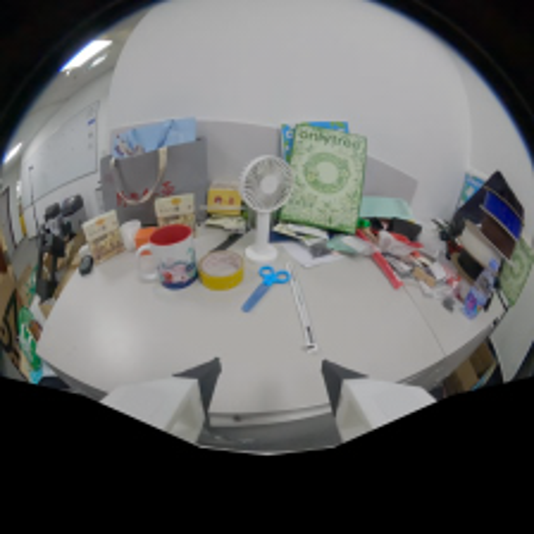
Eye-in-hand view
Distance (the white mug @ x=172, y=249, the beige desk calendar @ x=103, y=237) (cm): 26
